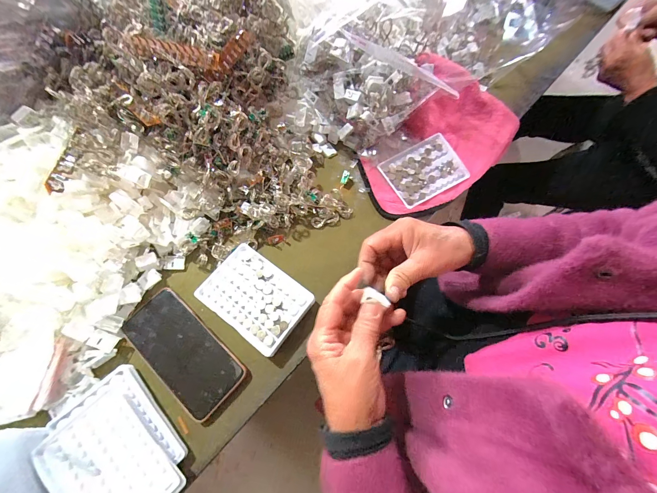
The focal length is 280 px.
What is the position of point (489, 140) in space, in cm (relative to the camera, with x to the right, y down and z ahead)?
(29.2, -19.3, 50.9)

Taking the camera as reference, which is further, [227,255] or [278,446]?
[278,446]

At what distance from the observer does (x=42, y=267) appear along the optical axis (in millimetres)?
337

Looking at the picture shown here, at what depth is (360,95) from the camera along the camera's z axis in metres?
0.434

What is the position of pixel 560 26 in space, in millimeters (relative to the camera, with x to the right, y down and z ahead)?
(425, -404, 515)

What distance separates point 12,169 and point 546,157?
4.266 feet

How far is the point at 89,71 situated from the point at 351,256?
431 millimetres

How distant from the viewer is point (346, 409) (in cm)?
23.1

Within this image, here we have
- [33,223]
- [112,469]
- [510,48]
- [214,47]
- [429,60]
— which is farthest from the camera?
[510,48]

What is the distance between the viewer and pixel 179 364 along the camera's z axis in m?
0.511

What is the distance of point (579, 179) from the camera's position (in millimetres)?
815

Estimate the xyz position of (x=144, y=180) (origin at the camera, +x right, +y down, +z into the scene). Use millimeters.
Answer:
(-251, -89, 382)

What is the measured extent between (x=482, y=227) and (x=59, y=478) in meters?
0.516

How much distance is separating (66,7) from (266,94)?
0.277 m

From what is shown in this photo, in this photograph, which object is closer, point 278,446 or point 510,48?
point 510,48

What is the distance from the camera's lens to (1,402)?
31.7cm

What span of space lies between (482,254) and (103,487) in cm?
46.2

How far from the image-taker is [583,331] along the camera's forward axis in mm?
210

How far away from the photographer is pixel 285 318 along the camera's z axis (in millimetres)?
362

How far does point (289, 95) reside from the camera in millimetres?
468

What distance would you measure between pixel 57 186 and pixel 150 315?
0.855 feet

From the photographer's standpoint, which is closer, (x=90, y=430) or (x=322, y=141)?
(x=90, y=430)

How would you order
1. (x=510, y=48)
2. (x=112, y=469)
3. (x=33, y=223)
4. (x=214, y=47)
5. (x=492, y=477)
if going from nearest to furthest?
(x=492, y=477) < (x=112, y=469) < (x=33, y=223) < (x=214, y=47) < (x=510, y=48)
